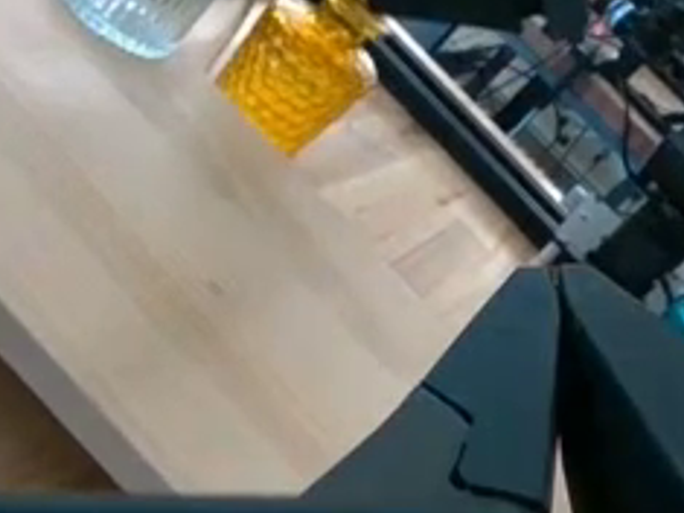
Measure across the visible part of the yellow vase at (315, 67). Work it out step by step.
Actual size ≈ 7.1 cm
Edges: (263, 14), (351, 103)
Size in the image = √((351 − 263)² + (103 − 14)²) = 125 px
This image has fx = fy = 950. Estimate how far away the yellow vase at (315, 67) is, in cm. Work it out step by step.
Distance = focal length × actual size ÷ size in the image = 950 × 7.1 ÷ 125 = 54.0 cm
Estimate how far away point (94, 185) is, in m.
0.317
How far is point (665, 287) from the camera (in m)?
0.765
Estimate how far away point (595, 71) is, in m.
1.879
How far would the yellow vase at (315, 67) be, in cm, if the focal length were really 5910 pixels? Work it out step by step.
Distance = focal length × actual size ÷ size in the image = 5910 × 7.1 ÷ 125 = 335.7 cm
